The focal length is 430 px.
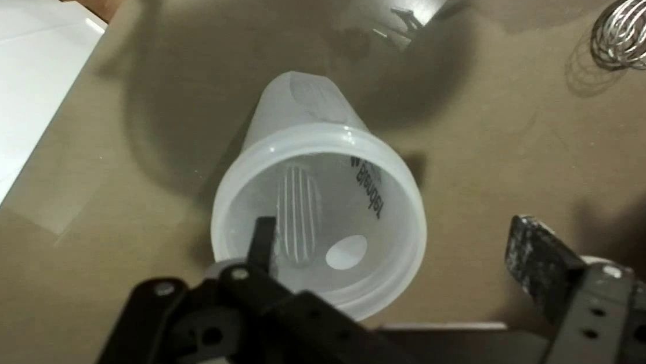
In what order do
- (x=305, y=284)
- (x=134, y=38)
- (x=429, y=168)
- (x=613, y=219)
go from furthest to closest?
(x=613, y=219), (x=429, y=168), (x=134, y=38), (x=305, y=284)

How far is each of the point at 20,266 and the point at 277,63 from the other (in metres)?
0.298

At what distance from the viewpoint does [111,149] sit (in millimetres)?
341

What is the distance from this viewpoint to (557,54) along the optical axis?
13.29 inches

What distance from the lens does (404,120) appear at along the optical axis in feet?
1.150

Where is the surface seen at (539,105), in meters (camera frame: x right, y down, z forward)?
(0.177, -0.062, 0.354)

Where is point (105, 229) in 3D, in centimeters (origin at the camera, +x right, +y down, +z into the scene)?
(-19.2, 4.2, 37.3)

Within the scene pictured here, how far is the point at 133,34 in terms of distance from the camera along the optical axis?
1.005 feet

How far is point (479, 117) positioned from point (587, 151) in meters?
0.106

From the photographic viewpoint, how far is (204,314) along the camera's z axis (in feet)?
0.358

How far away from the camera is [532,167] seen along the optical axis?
1.238 ft

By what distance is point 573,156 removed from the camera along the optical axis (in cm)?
37.6

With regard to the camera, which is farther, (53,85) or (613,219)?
(53,85)

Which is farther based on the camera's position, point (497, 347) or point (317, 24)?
point (317, 24)

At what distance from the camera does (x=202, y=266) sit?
1.305ft

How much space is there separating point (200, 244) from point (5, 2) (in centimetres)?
72.9

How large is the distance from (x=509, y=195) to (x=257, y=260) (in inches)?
12.70

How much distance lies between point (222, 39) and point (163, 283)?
9.69 inches

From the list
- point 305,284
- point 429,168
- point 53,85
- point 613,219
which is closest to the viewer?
point 305,284

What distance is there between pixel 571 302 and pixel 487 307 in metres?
0.379

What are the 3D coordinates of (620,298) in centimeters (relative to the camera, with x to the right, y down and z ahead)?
(7.0, 2.8, 10.1)

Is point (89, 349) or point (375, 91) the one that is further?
point (89, 349)

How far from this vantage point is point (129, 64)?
315 mm
